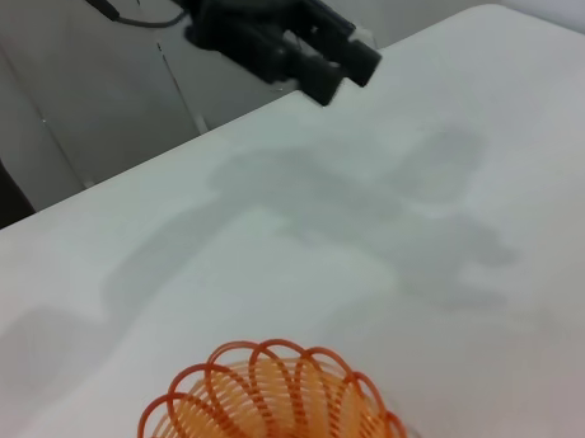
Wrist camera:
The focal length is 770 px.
Farther one, the point at (130,264) or the point at (40,172)? The point at (40,172) is the farther one.
Depth reading at the point at (543,131)? Round it. I'd say 62 centimetres.
What's the camera depth reading for the point at (448,250)? Round it. That's 54 centimetres.
How far is the point at (553,326) located from the point at (40,172)? Round it. They're about 190 centimetres apart.
depth of the point at (553,326)
Round it. About 46 centimetres.
distance from the point at (543,131) to the point at (101,37)? Round it. approx 162 centimetres
Compared with the point at (542,80), is the point at (101,37) farther from the camera? (Y/N) Y
distance the point at (448,250) and the point at (130,264)
Round it. Somewhere around 27 centimetres.
